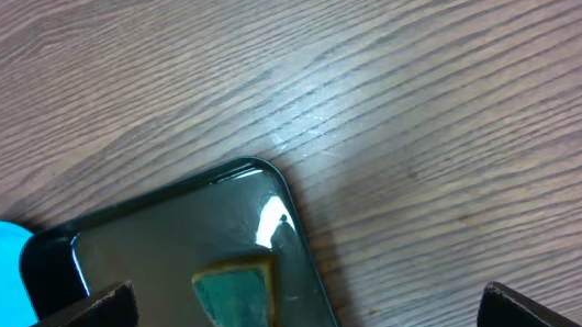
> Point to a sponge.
(245, 307)
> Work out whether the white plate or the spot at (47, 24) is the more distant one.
not in frame
